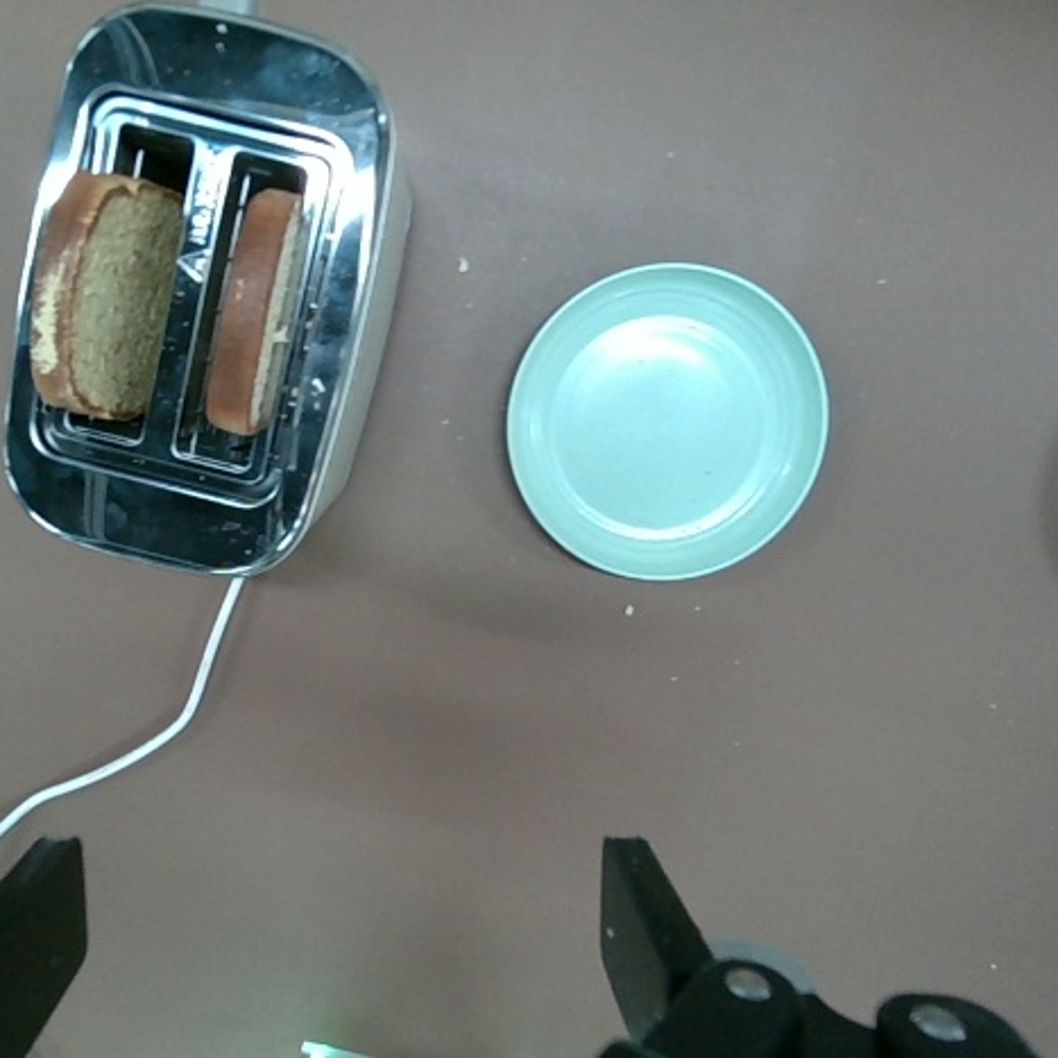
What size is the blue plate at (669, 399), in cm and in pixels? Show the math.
True size ≈ 19.9 cm
Opposite edges: (508, 422), (828, 422)
Size in the image = 828 - 508 = 320 px
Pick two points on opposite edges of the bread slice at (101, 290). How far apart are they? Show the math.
True size ≈ 9.8 cm
Opposite edges: (80, 410), (121, 178)
Size in the image = sqrt((121 - 80)^2 + (410 - 178)^2) = 236 px
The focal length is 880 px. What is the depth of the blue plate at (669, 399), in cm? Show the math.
Depth = focal length * true size / size in the image = 880 * 19.9 / 320 = 54.7 cm
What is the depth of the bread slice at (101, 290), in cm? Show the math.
Depth = focal length * true size / size in the image = 880 * 9.8 / 236 = 36.5 cm
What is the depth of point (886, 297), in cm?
55.0
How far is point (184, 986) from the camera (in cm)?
66.6
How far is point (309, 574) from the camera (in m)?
0.600
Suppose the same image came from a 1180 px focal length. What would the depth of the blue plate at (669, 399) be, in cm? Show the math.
Depth = focal length * true size / size in the image = 1180 * 19.9 / 320 = 73.4 cm
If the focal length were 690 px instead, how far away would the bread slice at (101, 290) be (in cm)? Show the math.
Depth = focal length * true size / size in the image = 690 * 9.8 / 236 = 28.7 cm
